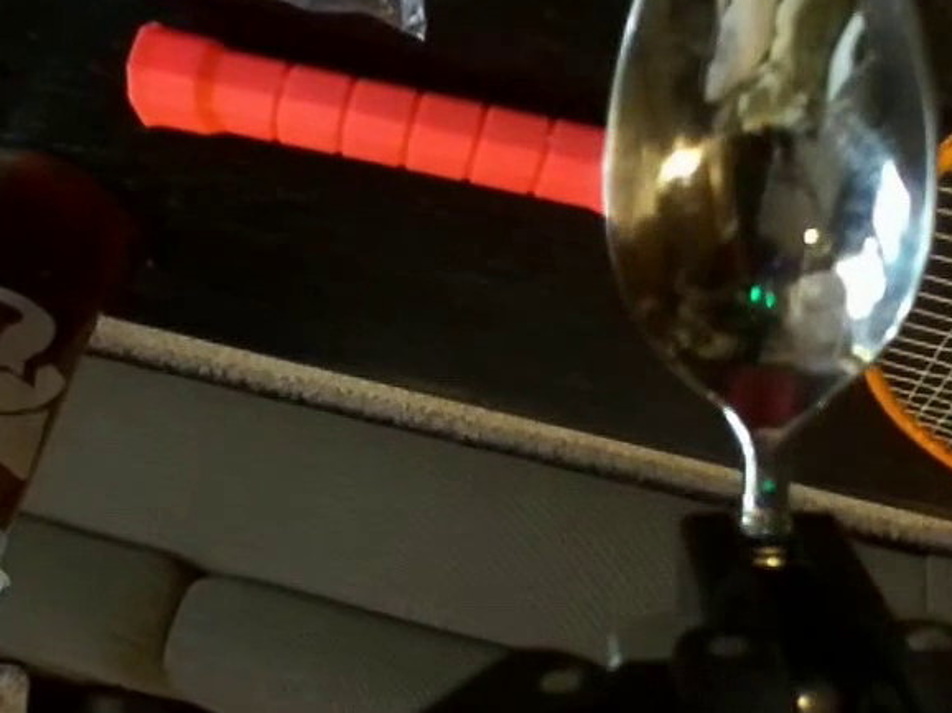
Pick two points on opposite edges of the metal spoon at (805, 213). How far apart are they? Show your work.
Real size ~ 4.4 cm
Edges: (604, 198), (931, 223)
Apparent size = sqrt((931 - 604)**2 + (223 - 198)**2) = 328 px
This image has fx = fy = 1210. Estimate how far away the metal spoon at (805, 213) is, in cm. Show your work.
Distance = focal length * real size / apparent size = 1210 * 4.4 / 328 = 16.2 cm
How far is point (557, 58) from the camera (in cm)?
33.9
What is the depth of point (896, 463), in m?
0.488
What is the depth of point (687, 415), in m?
0.502
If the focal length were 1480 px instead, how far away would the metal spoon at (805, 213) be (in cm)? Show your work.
Distance = focal length * real size / apparent size = 1480 * 4.4 / 328 = 19.9 cm
